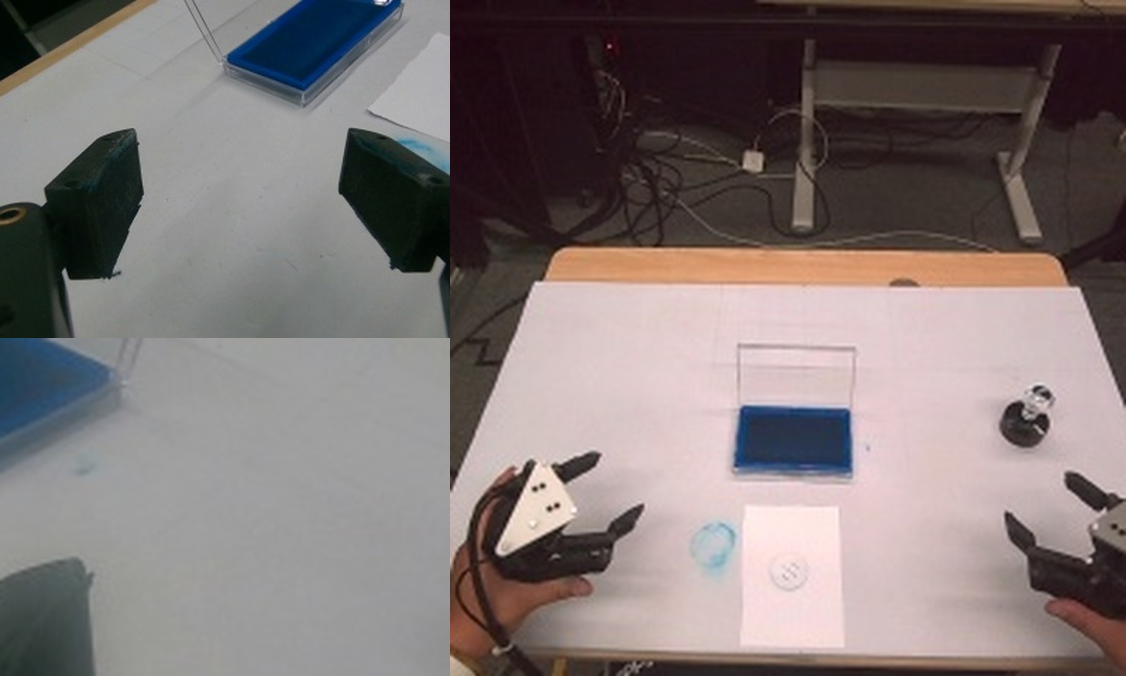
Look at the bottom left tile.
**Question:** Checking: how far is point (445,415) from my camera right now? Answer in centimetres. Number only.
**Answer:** 35.2

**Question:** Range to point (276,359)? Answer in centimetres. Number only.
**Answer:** 37.9

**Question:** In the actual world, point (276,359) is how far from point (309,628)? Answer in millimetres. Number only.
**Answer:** 188

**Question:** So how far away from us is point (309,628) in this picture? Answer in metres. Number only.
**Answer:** 0.230

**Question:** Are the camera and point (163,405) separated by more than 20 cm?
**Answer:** yes

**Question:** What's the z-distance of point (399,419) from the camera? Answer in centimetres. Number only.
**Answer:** 34.4

